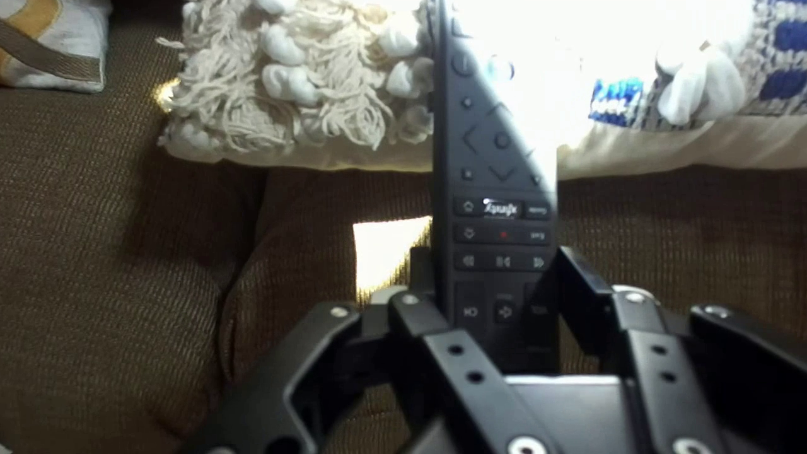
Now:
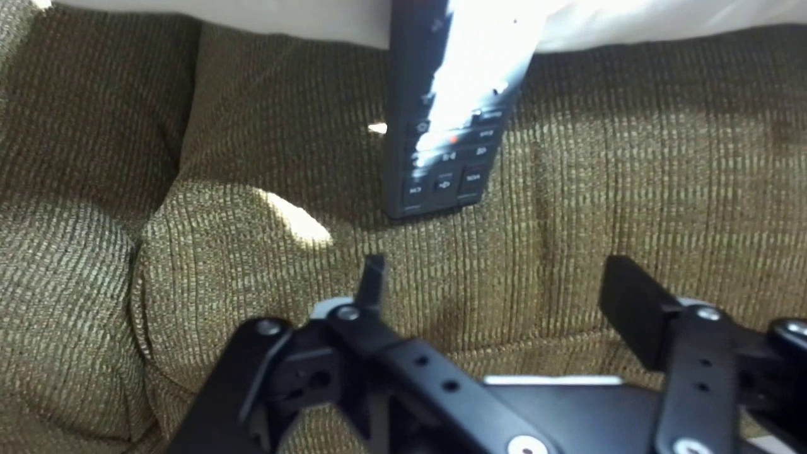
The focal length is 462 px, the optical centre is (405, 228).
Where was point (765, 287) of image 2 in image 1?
hidden
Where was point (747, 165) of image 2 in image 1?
[683, 257]
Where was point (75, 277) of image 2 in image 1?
[183, 315]
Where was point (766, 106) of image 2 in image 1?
[698, 214]
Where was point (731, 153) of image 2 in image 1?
[671, 248]
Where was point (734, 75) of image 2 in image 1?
[674, 191]
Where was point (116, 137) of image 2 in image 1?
[214, 209]
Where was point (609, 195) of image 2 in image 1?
hidden
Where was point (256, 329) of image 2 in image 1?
on the gripper
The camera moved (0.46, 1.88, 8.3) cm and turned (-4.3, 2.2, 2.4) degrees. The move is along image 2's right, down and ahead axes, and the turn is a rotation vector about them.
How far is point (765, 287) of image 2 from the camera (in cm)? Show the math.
Match in image 1: hidden, so can't triangulate
Depth ≈ 22.5 cm
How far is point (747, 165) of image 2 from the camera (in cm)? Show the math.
Match in image 1: (683, 257)
Lens distortion: small
Without the rotation = (683, 257) rotated by (4.3, -2.2, -2.4) degrees = (659, 211)
Shift in x = 659 − 747 = -88 px
Pixels from centre = 659 − 405 = 254 px
Depth = (focal length × move right − pixels from centre × move ahead) ÷ shift = (462 × 0.46 − 254 × 8.3) ÷ (-88) = (212.52 − 2108.2) ÷ (-88) = -1895.68 ÷ (-88) = 21.5 cm
